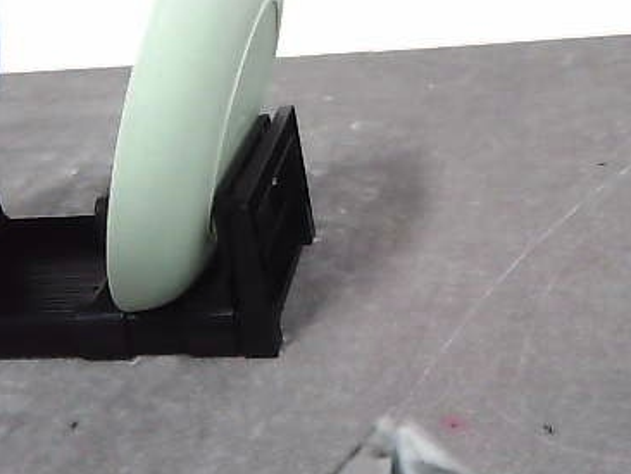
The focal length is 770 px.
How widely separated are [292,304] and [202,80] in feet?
0.474

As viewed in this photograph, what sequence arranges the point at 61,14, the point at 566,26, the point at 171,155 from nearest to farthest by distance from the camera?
the point at 171,155, the point at 566,26, the point at 61,14

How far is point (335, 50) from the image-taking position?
77.0cm

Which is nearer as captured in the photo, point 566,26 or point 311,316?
point 311,316

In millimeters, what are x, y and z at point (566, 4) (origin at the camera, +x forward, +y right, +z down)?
(712, 230, -213)

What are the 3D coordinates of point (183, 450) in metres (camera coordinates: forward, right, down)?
(0.310, -0.052, 0.085)

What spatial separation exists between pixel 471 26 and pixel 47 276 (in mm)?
470

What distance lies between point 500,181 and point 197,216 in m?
0.237

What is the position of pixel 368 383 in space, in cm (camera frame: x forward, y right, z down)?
(33.0, 2.2, 6.3)

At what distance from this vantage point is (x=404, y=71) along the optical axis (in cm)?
69.2

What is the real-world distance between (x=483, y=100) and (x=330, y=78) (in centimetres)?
15.3

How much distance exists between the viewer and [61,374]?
36.6 cm

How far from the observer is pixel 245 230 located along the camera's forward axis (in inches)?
12.89

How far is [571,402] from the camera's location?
0.986 ft

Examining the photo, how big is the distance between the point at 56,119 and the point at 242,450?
1.503 feet

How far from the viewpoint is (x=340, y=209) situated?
1.567 ft

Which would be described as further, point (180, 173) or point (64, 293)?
point (64, 293)

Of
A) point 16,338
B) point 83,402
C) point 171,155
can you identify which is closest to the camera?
point 171,155

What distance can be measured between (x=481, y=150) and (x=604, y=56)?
220 mm

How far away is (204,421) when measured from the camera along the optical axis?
1.061 feet

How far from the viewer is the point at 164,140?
0.277m

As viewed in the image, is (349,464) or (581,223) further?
(581,223)

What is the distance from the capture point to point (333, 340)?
0.360 m
